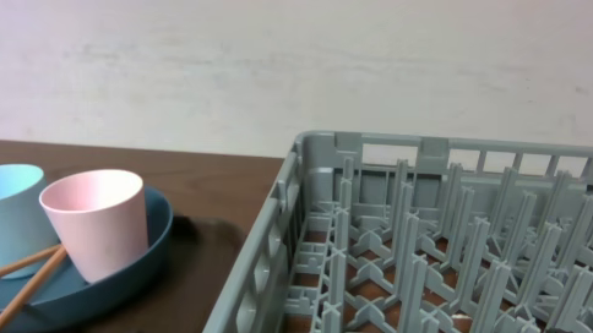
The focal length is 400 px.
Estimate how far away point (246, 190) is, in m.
0.515
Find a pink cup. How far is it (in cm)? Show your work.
Location: (97, 220)
Endpoints: (60, 241), (143, 195)
Apparent span = sqrt((143 - 60)^2 + (241 - 195)^2) = 95 px
Actual span: about 7.2 cm
Distance from the camera = focal length * actual span / apparent span = 400 * 7.2 / 95 = 30.3 cm
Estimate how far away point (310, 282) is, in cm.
35.8
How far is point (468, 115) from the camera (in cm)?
54.6
